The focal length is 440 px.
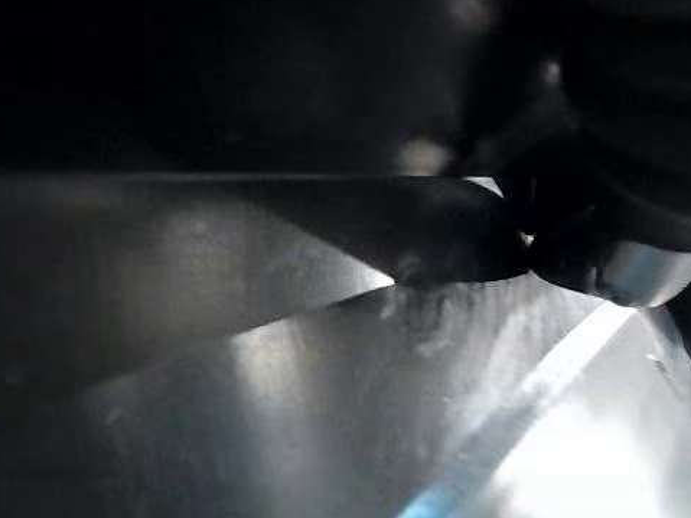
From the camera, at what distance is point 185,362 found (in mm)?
59

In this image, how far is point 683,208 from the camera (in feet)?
0.134

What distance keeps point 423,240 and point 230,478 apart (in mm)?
57

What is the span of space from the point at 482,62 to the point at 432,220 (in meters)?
0.027

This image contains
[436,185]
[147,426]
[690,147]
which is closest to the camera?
[690,147]

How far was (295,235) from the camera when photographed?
0.228 ft

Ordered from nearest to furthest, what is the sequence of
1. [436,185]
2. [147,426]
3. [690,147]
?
1. [690,147]
2. [147,426]
3. [436,185]

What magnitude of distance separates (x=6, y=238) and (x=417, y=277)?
71 mm

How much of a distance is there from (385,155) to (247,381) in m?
0.047

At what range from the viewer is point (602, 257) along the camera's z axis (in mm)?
58

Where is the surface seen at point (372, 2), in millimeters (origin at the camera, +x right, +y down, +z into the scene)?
(5, -46, 78)

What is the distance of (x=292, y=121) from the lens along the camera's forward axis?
2.84 inches

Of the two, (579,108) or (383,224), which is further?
(383,224)

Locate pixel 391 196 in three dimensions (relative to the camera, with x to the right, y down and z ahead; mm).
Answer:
(8, -10, 71)

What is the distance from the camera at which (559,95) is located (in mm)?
64

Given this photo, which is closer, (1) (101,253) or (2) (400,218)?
(1) (101,253)

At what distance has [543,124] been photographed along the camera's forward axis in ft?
0.223

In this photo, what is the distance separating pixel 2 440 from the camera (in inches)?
1.49

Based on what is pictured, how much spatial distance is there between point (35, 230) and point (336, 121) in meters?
0.059

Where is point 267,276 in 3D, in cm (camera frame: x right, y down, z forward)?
(-1.2, 0.3, 6.8)

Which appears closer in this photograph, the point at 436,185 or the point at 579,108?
the point at 579,108

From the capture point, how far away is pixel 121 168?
1.95 inches
